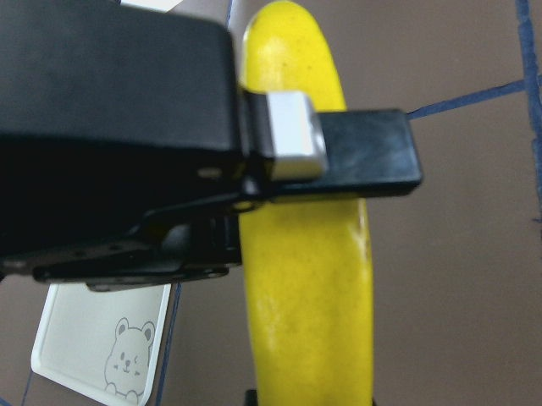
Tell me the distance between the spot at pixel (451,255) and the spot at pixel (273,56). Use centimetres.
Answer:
24.8 centimetres
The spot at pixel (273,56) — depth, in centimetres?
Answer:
10.7 centimetres
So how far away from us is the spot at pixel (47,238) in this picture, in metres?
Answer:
0.079 metres
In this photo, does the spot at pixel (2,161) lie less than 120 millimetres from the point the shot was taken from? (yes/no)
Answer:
yes
